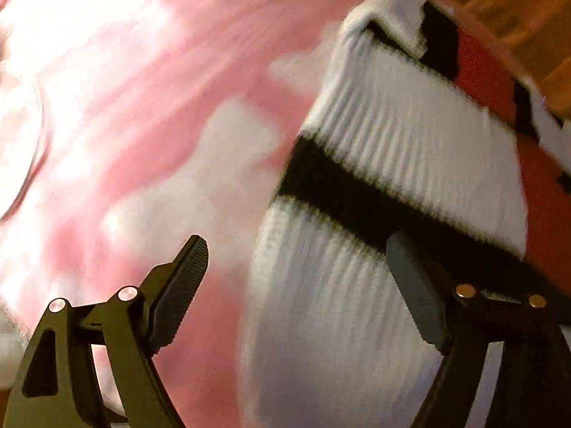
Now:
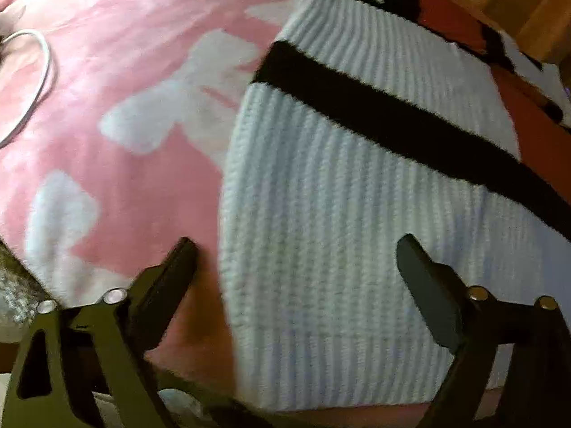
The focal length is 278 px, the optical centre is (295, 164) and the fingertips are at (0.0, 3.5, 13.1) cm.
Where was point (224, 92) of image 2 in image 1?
[242, 202]
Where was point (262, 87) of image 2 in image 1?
[286, 210]
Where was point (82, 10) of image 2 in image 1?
[79, 36]
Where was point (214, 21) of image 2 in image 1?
[232, 81]
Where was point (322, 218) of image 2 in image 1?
[332, 350]
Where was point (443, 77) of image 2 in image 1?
[470, 166]
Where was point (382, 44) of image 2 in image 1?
[417, 124]
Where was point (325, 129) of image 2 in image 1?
[346, 255]
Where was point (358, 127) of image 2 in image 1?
[380, 246]
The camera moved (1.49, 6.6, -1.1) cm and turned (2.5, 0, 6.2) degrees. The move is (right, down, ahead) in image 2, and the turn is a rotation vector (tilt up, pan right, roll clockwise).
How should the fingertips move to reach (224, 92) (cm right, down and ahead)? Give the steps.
Match in image 1: (242, 202)
Lens distortion: small
With the camera's turn undone = (242, 202) rotated by (-2.5, 0, -6.2) degrees = (247, 220)
Shift in y = 220 - 92 = 128 px
Pixels from centre = 220 - 164 = 56 px
Depth = (focal length * move down - pixels from centre * move ahead) / shift = (278 * 6.6 - 56 * (-1.1)) / 128 = (1834.8 - (-61.6)) / 128 = 1896.4 / 128 = 14.8 cm
Right of the camera ≈ -3.9 cm
Down from the camera ≈ -4.0 cm
Offset = (right, down, depth) - fingertips = (-3.9, -4.0, 14.8) - (0.0, 3.5, 13.1) = (-3.9, -7.5, 1.7) cm
Between the fingers? no
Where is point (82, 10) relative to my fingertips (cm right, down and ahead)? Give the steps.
Match in image 1: (79, 36)
Lens distortion: too large to triangulate
Depth ≈ 16.8 cm
Right of the camera ≈ -19.6 cm
Down from the camera ≈ -14.1 cm
Offset = (right, down, depth) - fingertips = (-19.6, -14.1, 16.8) - (0.0, 3.5, 13.1) = (-19.6, -17.6, 3.7) cm
Between the fingers? no
